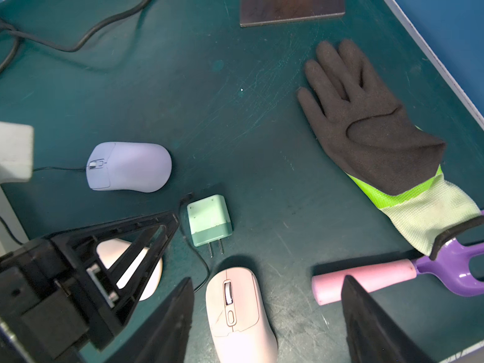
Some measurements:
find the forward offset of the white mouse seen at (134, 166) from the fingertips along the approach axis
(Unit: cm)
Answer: That'd be 16.8 centimeters.
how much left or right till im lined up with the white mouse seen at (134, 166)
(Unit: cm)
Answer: It's 15.8 centimeters to the left.
